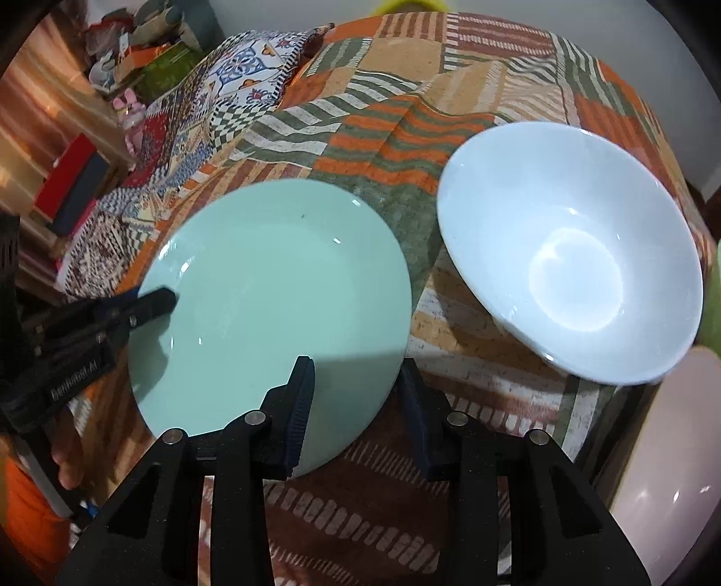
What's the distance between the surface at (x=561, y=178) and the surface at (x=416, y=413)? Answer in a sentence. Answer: Going straight from the surface at (x=561, y=178) to the surface at (x=416, y=413) covers 148 millimeters.
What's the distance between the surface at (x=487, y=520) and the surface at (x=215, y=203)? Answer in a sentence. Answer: Going straight from the surface at (x=487, y=520) to the surface at (x=215, y=203) covers 219 millimeters.
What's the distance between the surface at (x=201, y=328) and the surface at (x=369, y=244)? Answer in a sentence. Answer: Going straight from the surface at (x=201, y=328) to the surface at (x=369, y=244) covers 116 millimeters.
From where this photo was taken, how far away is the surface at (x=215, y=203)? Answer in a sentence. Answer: The estimated depth of the surface at (x=215, y=203) from the camera is 175 millimeters.
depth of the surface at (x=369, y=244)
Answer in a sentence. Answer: From the viewpoint of this photo, the surface at (x=369, y=244) is 143 millimeters away.
